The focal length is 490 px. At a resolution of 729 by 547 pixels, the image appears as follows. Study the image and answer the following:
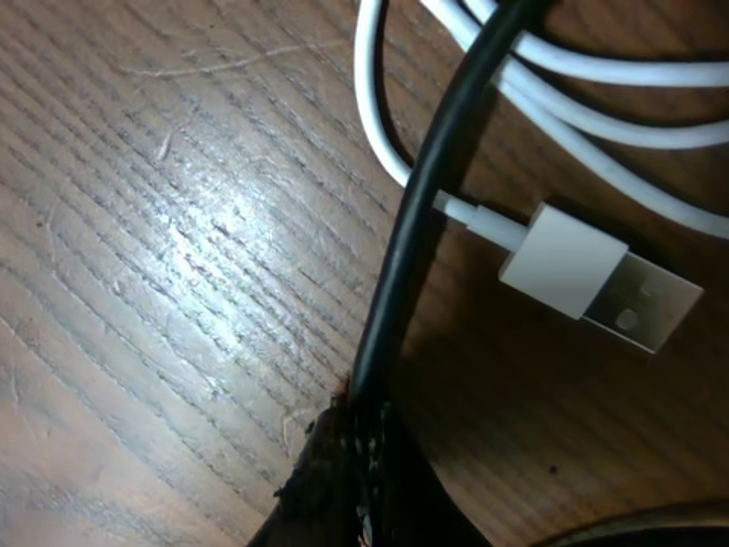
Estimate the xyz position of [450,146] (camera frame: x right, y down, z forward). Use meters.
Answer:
(0.013, -0.019, 0.075)

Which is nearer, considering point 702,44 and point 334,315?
point 702,44

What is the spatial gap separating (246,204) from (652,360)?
0.075 m

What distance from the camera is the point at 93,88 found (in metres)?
0.082

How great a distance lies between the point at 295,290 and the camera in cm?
9.0

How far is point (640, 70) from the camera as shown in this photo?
0.069 m

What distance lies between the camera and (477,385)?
92mm

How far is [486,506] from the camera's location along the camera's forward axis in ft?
0.334

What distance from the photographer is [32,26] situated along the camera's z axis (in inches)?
3.13

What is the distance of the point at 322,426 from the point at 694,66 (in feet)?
0.270

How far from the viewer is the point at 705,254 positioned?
78mm

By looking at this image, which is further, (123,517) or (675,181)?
(123,517)

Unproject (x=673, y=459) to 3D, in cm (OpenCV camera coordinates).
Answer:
(5.7, 3.4, 9.2)

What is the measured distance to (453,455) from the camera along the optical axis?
0.098 metres

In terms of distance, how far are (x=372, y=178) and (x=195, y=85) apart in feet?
0.108

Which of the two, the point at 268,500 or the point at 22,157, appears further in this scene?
the point at 268,500

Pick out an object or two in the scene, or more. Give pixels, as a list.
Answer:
- white cable [365, 91]
- black cable [416, 227]

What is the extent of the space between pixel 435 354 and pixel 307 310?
2.5 cm
